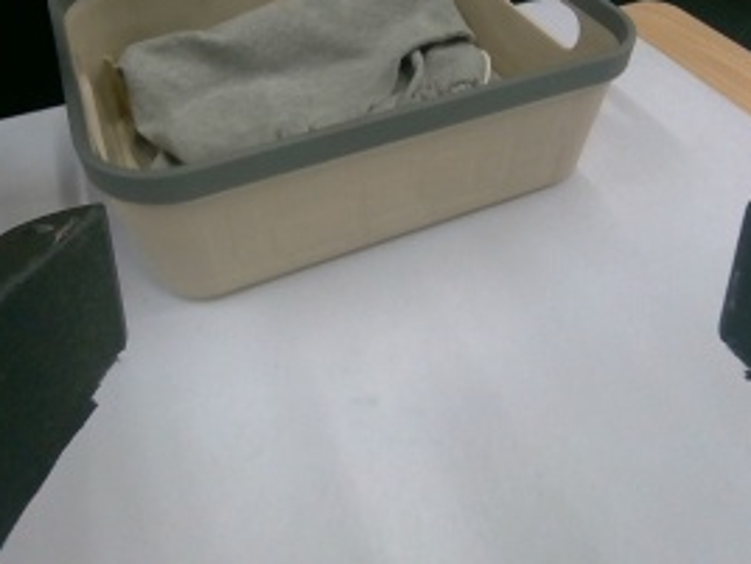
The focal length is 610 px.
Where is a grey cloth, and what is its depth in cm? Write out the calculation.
Location: (301, 49)
Edge pixels: (134, 121), (459, 13)
Span in pixels = sqrt((459 - 134)^2 + (121 - 13)^2) = 342 px
Actual span ≈ 20.8 cm
Distance from the camera = focal length * actual span / span in pixels = 610 * 20.8 / 342 = 37.1 cm
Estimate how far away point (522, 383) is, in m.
0.268
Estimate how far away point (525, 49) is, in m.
0.383
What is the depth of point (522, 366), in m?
0.274
